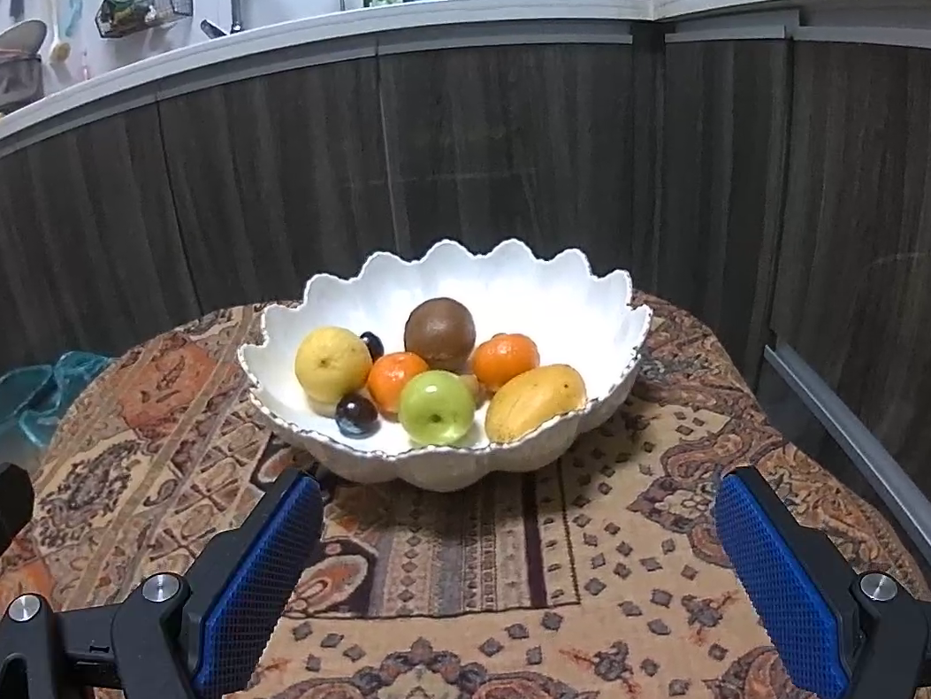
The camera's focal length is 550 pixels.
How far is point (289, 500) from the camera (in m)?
0.097
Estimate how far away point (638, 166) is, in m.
0.856
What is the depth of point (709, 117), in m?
0.635
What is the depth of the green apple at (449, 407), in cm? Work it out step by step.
Actual size: about 4.9 cm
Edge pixels: (398, 407), (477, 407)
Size in the image = 477 - 398 = 79 px
Depth = focal length * actual size / size in the image = 550 * 4.9 / 79 = 34.1 cm
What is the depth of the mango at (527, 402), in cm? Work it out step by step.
Actual size: about 6.7 cm
Edge pixels: (484, 422), (582, 377)
Size in the image = sqrt((582 - 484)^2 + (422 - 377)^2) = 108 px
Depth = focal length * actual size / size in the image = 550 * 6.7 / 108 = 34.1 cm
